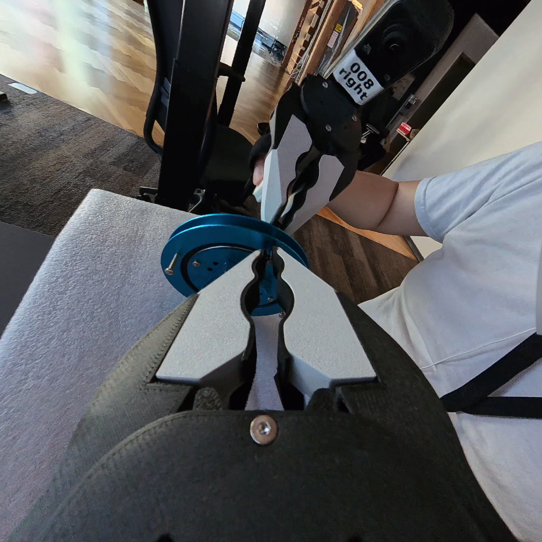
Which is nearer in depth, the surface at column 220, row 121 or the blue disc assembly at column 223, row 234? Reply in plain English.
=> Of the two, the surface at column 220, row 121 and the blue disc assembly at column 223, row 234, the one nearest the camera is the blue disc assembly at column 223, row 234.
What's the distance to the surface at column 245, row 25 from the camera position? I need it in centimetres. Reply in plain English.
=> Seen from the camera, the surface at column 245, row 25 lies at a depth of 107.3 centimetres.
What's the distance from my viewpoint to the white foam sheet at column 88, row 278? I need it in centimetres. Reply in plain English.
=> The depth of the white foam sheet at column 88, row 278 is 19.9 centimetres.
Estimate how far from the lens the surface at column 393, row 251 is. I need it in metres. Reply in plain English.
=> The surface at column 393, row 251 is at a depth of 2.440 metres.
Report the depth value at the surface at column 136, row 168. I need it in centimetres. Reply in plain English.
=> The camera sees the surface at column 136, row 168 at a depth of 142.4 centimetres.
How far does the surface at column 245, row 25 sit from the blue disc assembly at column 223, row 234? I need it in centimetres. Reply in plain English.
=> Measured in 3D, the distance from the blue disc assembly at column 223, row 234 to the surface at column 245, row 25 is 146.8 centimetres.
